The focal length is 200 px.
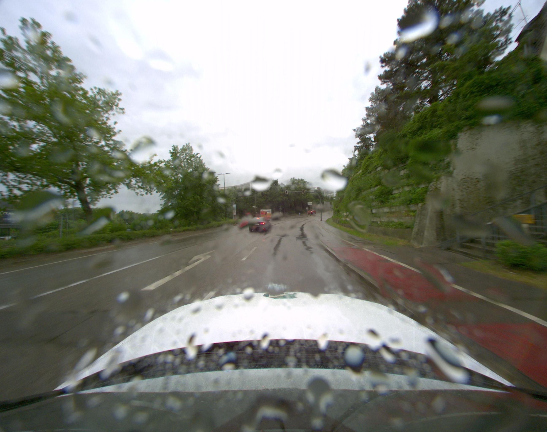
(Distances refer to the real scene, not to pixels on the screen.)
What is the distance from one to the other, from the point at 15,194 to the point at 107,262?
33.9 ft

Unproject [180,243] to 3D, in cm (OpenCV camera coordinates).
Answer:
(-562, 162, 1188)

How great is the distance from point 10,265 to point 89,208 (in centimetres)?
587

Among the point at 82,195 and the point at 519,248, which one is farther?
the point at 82,195

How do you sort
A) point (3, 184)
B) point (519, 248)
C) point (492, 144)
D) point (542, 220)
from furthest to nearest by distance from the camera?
point (3, 184), point (492, 144), point (542, 220), point (519, 248)

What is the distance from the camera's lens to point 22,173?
9.96 m

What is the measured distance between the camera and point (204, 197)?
22.4 metres

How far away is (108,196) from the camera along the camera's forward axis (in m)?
14.6

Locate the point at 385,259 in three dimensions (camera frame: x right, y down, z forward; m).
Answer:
(3.27, 1.35, 6.21)

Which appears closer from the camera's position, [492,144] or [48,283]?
[48,283]

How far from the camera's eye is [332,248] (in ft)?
28.6

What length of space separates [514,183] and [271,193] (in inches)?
2418

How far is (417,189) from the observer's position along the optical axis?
32.9 feet

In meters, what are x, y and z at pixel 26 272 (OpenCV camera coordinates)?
(-7.39, 1.67, 6.02)

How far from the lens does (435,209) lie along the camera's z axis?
849 centimetres

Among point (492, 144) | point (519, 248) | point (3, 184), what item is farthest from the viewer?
point (3, 184)

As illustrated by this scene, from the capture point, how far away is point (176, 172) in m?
23.0

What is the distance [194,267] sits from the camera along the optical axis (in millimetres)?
6163

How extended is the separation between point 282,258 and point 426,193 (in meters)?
7.48

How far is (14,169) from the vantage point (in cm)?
968

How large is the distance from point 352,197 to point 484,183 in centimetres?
1248

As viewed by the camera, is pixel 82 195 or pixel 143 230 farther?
pixel 143 230

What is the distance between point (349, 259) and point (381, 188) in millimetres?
8923
